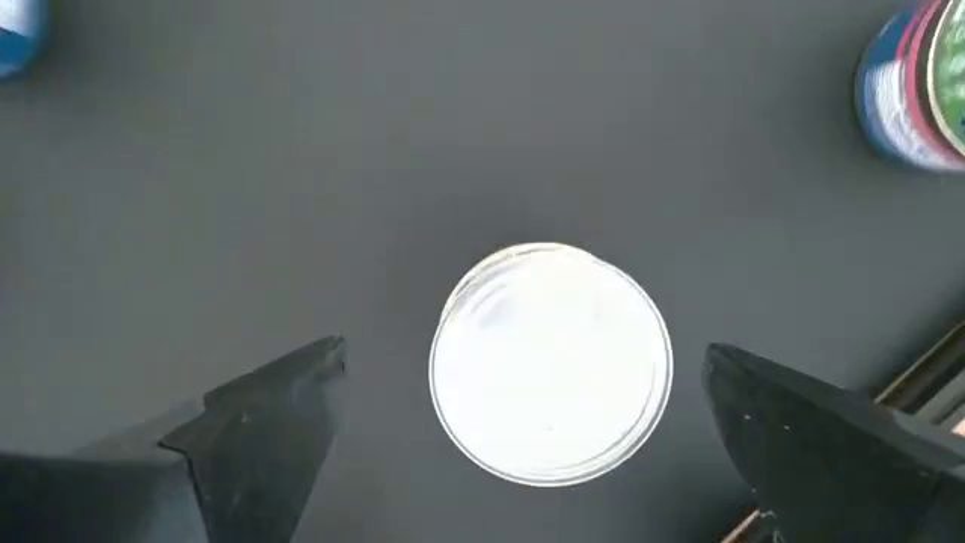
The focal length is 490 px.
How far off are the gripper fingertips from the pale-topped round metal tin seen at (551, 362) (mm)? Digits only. 63
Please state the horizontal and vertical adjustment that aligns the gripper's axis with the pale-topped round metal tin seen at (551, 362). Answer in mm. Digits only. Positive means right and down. (14, 32)
